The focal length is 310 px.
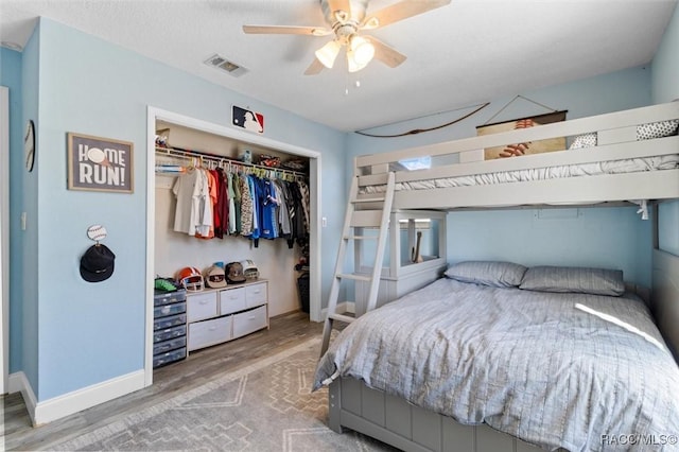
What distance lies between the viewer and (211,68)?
2.55 m

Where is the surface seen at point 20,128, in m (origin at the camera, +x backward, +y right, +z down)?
(-2.30, -2.34, -0.71)

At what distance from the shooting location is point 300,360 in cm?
280

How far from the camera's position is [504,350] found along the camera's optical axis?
1.34 metres

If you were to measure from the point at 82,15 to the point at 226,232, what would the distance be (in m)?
2.00

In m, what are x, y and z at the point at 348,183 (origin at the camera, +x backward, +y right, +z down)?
(-4.36, 0.13, -0.60)

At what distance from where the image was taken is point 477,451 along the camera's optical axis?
1368mm

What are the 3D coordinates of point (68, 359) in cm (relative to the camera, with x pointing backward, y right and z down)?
(-201, -174, 86)

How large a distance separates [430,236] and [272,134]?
81.7 inches

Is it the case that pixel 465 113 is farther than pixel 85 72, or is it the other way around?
pixel 465 113

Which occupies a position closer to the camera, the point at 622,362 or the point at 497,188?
the point at 622,362

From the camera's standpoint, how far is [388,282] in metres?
2.54

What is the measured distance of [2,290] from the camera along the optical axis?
225cm

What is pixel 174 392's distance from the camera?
2.29 meters

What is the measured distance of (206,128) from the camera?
275 centimetres

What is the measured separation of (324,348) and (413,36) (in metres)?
2.29

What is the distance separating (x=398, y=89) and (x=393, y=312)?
2.12 m

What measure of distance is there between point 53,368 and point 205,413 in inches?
38.4

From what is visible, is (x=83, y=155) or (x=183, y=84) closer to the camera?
(x=83, y=155)

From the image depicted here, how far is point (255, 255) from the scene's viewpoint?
4.07 meters

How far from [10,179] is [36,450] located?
72.0 inches

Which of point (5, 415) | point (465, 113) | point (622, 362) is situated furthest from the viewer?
point (465, 113)

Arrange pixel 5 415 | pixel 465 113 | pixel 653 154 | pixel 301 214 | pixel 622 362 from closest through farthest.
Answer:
pixel 622 362 < pixel 653 154 < pixel 5 415 < pixel 465 113 < pixel 301 214
